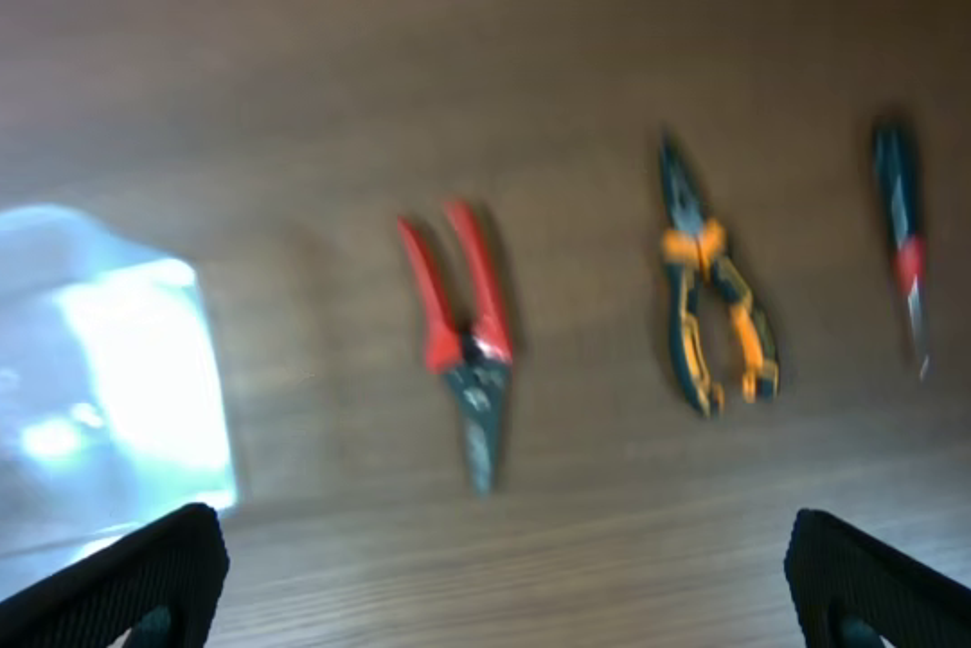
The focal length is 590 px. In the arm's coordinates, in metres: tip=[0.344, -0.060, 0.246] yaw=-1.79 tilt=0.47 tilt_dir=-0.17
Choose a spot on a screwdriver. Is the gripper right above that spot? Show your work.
Screwdriver: pixel (894, 143)
Going straight down, the gripper lands at: (520, 398)
Gap right in the picture ~ 0.216 m
Gap up in the picture ~ 0.149 m
Picture right, in the arm's axes = (cos(yaw), sin(yaw)) = (cos(-1.79), sin(-1.79)) = (-0.217, -0.976)
Picture up, in the arm's axes = (-sin(yaw), cos(yaw)) = (0.976, -0.217)
Move = gap right * picture right + gap up * picture up = 0.216 * (-0.217, -0.976) + 0.149 * (0.976, -0.217) = (0.099, -0.243) m
New position = tip + move = (0.344, -0.060) + (0.099, -0.243) = (0.443, -0.303) m
Distance to move = sqrt(0.099**2 + (-0.243)**2) = 0.262 m
Lined up (within 0.02 m)? 0.262 >= 0.02, so no
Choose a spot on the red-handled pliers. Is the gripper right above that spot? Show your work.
Red-handled pliers: pixel (466, 351)
Going straight down, the gripper lands at: (520, 398)
Gap right in the picture ~ -0.031 m
Gap up in the picture ~ 0.028 m
Picture right, in the arm's axes = (cos(yaw), sin(yaw)) = (cos(-1.79), sin(-1.79)) = (-0.217, -0.976)
Picture up, in the arm's axes = (-sin(yaw), cos(yaw)) = (0.976, -0.217)
Move = gap right * picture right + gap up * picture up = -0.031 * (-0.217, -0.976) + 0.028 * (0.976, -0.217) = (0.034, 0.024) m
New position = tip + move = (0.344, -0.060) + (0.034, 0.024) = (0.378, -0.036) m
Distance to move = sqrt(0.034**2 + 0.024**2) = 0.042 m
Lined up (within 0.02 m)? 0.042 >= 0.02, so no
